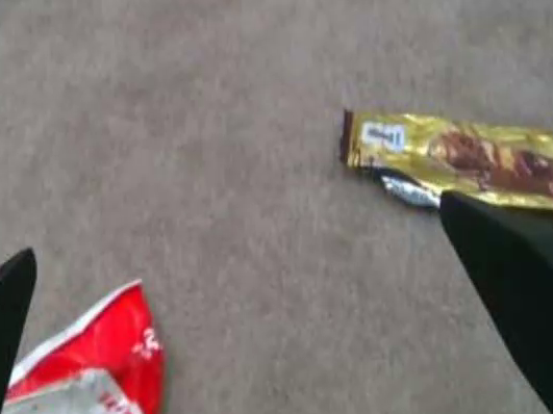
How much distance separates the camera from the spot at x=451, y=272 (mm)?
about 346mm
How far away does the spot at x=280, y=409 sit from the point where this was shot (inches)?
about 12.0in
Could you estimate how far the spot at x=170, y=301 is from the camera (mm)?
about 351mm
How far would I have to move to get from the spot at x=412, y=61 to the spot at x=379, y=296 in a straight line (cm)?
about 19.4cm
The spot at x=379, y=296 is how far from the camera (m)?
about 0.341m
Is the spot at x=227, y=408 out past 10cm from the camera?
yes
